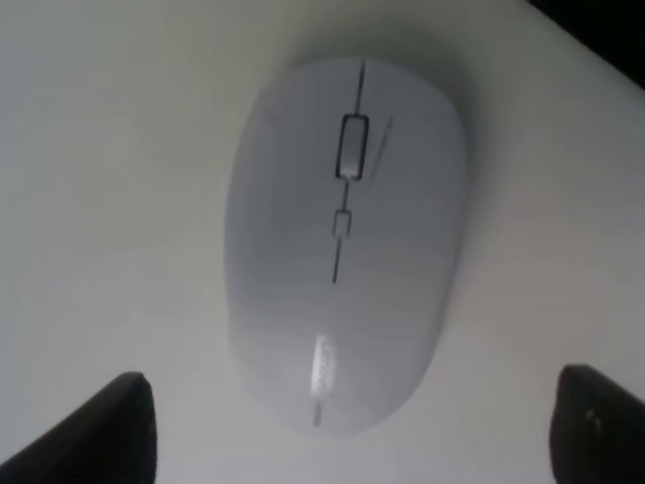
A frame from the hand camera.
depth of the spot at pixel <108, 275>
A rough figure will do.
Somewhere near 187 millimetres.
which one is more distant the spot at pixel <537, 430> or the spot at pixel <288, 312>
It's the spot at pixel <537, 430>.
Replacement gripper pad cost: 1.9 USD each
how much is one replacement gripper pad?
1.9 USD
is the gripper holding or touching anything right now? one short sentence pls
No, the gripper isn't holding or touching anything.
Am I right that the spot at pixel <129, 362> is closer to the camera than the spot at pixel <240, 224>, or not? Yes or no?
No
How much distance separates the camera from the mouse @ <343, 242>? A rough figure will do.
Maybe 151 millimetres.
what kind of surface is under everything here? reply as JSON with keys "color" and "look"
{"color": "off-white", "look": "plain and smooth"}
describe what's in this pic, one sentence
A white or light grey computer mouse lies on a plain off-white surface, with dark gripper fingertips showing at the bottom corners.
